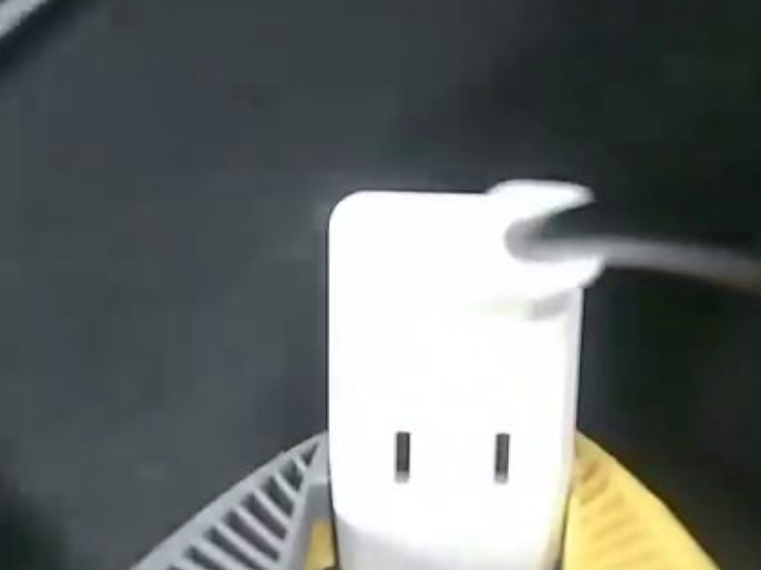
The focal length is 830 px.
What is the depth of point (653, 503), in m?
0.108
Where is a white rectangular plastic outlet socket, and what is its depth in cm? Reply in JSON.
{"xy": [449, 348], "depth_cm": 10.7}
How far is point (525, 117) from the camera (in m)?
0.129
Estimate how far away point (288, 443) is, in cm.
14.1
